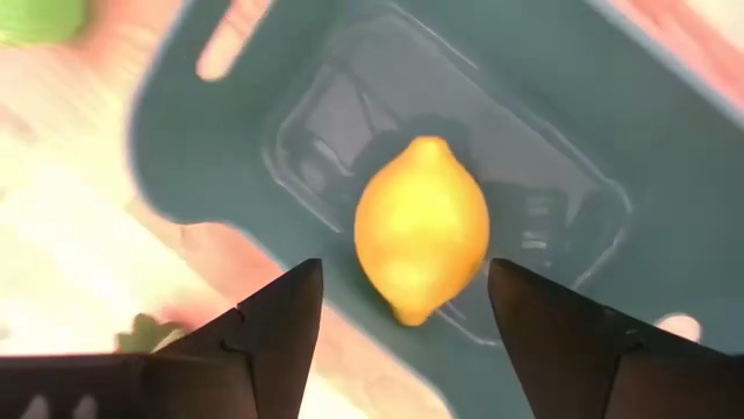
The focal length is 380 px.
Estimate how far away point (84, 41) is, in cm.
15.6
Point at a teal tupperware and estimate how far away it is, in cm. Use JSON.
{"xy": [595, 139], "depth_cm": 13.4}
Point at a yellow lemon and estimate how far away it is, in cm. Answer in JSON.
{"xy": [422, 231], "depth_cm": 11.7}
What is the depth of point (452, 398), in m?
0.160
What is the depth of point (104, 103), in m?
0.160
